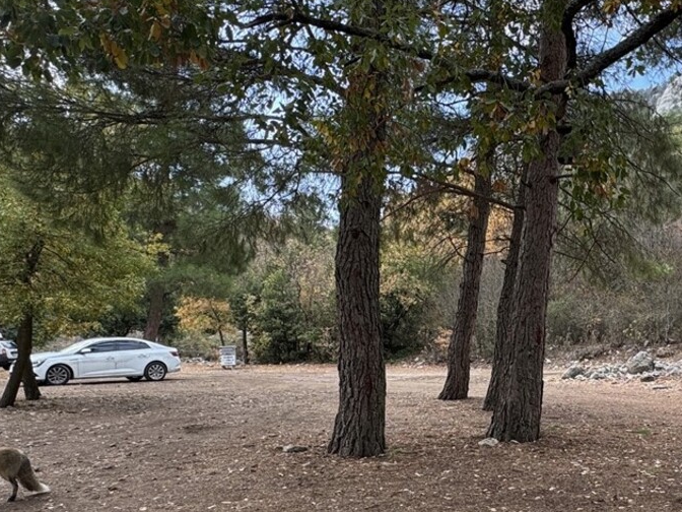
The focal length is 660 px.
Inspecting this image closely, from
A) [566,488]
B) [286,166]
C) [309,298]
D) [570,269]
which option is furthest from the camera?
[309,298]

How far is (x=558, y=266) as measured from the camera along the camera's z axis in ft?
44.9

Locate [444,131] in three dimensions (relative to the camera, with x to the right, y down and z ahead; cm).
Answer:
(134, -161, 843)

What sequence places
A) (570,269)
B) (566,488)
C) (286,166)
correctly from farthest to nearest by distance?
1. (570,269)
2. (286,166)
3. (566,488)

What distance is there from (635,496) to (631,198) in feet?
17.9

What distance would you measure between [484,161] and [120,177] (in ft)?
19.5

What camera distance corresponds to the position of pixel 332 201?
9229mm

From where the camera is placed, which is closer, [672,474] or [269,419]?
[672,474]

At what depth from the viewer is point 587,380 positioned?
17.1 m

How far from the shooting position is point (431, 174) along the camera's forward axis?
6437 mm

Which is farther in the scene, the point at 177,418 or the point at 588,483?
the point at 177,418

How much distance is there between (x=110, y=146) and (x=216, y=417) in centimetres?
447

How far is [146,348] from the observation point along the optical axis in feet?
63.9

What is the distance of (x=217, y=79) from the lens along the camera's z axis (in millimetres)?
4995

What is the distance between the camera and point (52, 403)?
42.7ft

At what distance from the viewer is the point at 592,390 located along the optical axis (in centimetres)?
1382

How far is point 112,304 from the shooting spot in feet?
42.2

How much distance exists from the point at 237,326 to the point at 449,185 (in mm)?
22524

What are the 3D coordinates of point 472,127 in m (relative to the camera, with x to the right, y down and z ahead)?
(0.81, -0.79, 3.98)

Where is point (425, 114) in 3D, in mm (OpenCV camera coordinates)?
(598, -993, 4564)

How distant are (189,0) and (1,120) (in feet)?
21.0

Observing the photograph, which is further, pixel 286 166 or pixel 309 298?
pixel 309 298

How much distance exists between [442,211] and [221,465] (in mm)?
5677
